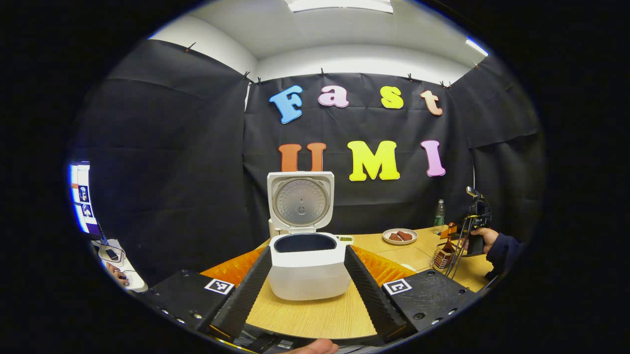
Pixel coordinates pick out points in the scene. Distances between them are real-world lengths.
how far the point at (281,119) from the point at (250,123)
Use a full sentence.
Going straight from the point at (281,119) to the point at (250,123) covers 23.7cm.

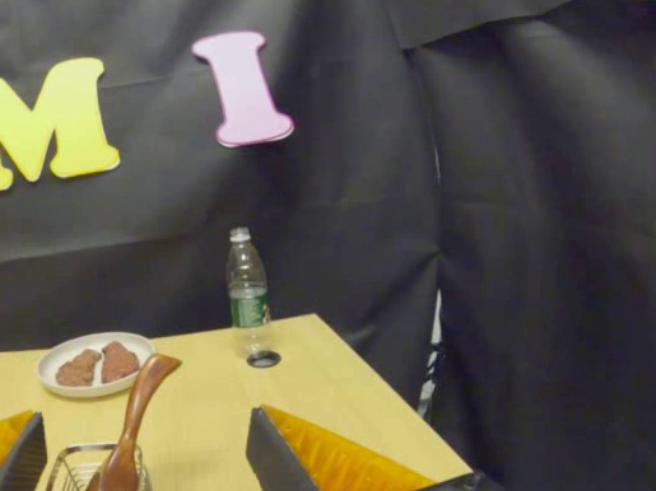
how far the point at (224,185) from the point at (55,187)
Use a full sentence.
Going straight from the point at (224,185) to the point at (55,187) covers 34.7cm.

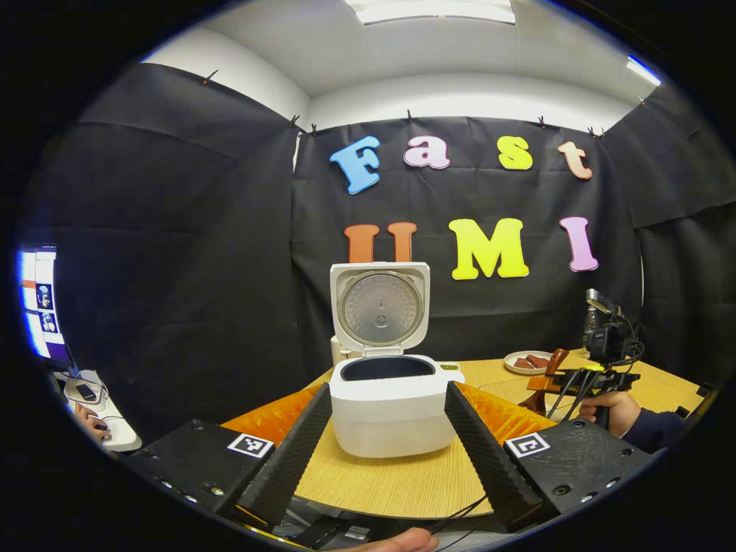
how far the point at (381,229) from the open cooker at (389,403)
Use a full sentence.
Going straight from the point at (381,229) to the open cooker at (389,403) covers 89.9cm.

